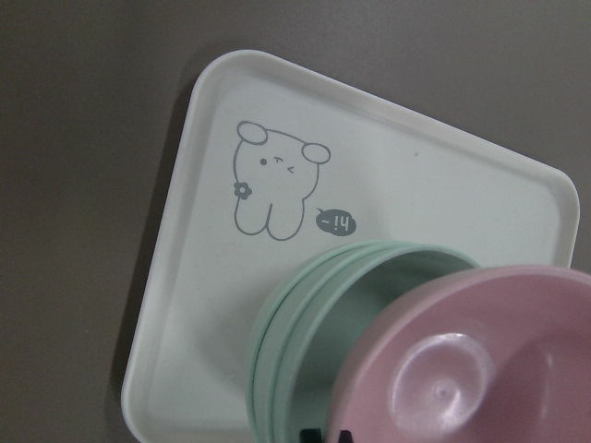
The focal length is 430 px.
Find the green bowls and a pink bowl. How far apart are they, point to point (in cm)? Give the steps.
Green bowls: at (306, 331), depth ≈ 16.4 cm
Pink bowl: at (472, 359), depth ≈ 21.7 cm
Difference across the image ≈ 8.9 cm
Depth difference = 21.7 - 16.4 = 5.3 cm
Distance = √(difference across the image² + depth difference²) = √(8.9² + 5.3²) = 10.4 cm
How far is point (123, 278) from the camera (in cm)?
22.4
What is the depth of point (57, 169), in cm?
21.0
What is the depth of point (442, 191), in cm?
29.9
